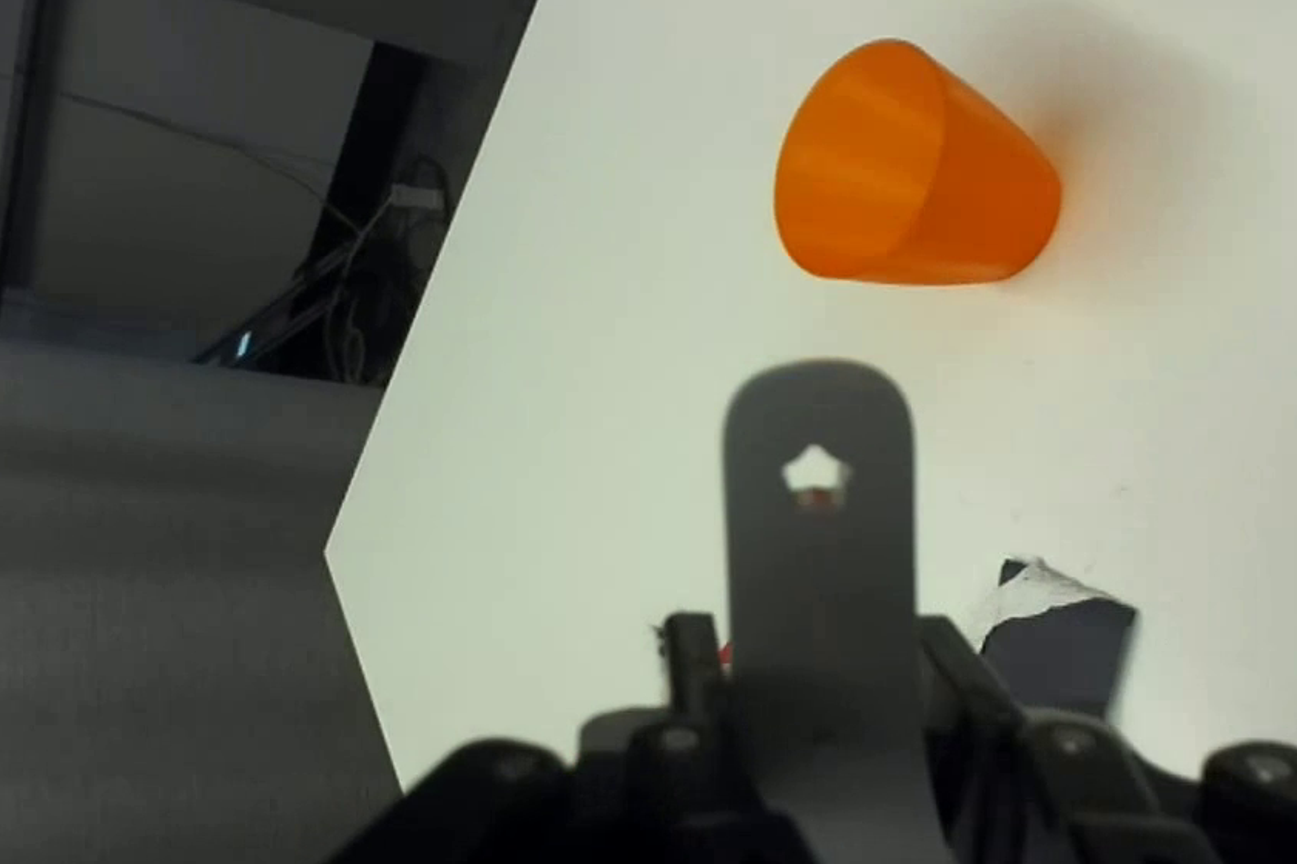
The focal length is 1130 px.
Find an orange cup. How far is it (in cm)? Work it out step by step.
Location: (881, 144)
Edge pixels: (799, 109), (1010, 275)
Size in the image = √((1010 - 799)² + (275 - 109)²) = 268 px
Real size ≈ 9.6 cm
Depth = focal length · real size / size in the image = 1130 · 9.6 / 268 = 40.5 cm
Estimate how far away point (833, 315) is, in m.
0.495
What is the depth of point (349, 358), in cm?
316.9
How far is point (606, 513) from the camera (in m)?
0.636
